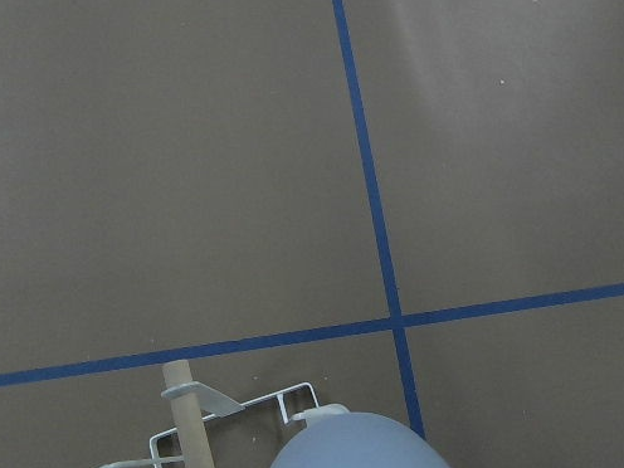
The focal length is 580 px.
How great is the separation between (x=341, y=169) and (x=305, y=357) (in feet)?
0.564

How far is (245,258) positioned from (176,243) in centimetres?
6.2

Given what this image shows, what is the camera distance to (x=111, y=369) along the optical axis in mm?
477

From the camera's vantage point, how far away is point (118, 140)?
55.0cm

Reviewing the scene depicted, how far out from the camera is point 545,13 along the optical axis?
1.887ft

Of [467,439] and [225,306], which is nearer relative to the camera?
[467,439]

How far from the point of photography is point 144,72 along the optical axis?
574 millimetres

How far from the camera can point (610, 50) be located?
55.6cm

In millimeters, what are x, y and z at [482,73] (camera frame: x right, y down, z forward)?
(161, -152, 555)

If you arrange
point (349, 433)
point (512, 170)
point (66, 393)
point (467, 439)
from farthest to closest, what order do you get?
point (512, 170) > point (66, 393) > point (467, 439) > point (349, 433)

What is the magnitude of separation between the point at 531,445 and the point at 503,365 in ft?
0.209

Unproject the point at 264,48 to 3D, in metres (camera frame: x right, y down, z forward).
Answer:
(-0.045, -0.180, 0.577)

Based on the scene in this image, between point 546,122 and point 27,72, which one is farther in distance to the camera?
point 27,72

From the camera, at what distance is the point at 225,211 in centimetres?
51.9

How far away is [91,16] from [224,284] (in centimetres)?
31.6

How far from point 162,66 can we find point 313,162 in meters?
0.180

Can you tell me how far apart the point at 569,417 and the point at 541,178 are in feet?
0.673

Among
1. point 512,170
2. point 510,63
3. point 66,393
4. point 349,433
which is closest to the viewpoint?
point 349,433

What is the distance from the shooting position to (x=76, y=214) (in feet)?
1.726

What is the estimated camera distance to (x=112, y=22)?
597 millimetres

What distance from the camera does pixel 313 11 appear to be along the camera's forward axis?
0.589m

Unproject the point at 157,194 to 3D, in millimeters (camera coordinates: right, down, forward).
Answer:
(-137, -35, 529)

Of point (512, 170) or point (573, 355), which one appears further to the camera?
point (512, 170)
